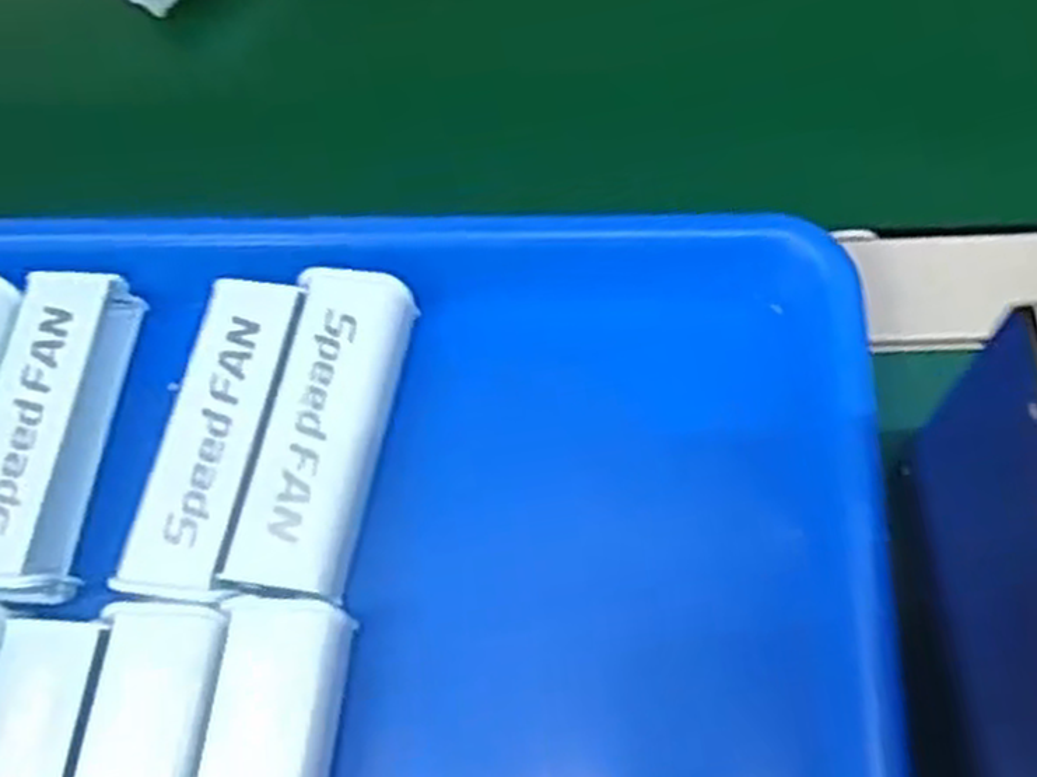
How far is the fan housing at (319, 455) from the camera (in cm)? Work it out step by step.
Edges: (363, 270), (277, 592)
Actual size ≈ 10.5 cm
Apparent size = √((363 − 277)² + (592 − 270)²) = 333 px
Focal length ≈ 1110 px
Depth = focal length × actual size / apparent size = 1110 × 10.5 / 333 = 35.0 cm
